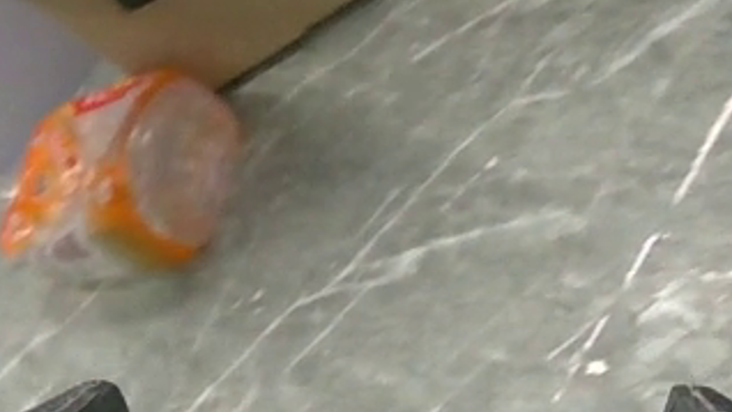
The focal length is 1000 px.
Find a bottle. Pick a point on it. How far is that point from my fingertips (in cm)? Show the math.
Where the fingertips would meet: at (396, 406), depth ≈ 14.9 cm
Bottle: at (109, 206), depth ≈ 53.0 cm
Ahead = object depth - fingertip depth = 53.0 - 14.9 = 38.1 cm
Right of the fingertips ≈ -16.7 cm
Down from the fingertips ≈ -5.8 cm
Straight-line distance = √(ahead² + right² + down²) = √(38.1² + (-16.7)² + (-5.8)²) = 42.0 cm
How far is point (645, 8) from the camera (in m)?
0.476
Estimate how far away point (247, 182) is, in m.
0.579
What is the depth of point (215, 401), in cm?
50.8
